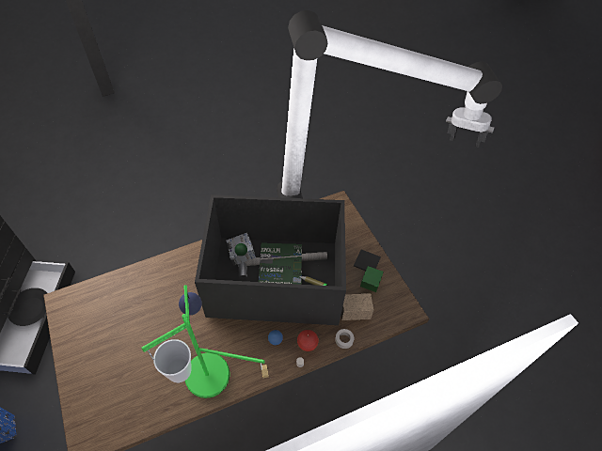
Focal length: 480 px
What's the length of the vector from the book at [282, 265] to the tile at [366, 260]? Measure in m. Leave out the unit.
0.27

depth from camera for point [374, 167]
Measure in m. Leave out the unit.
2.68

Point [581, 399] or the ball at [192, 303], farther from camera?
point [581, 399]

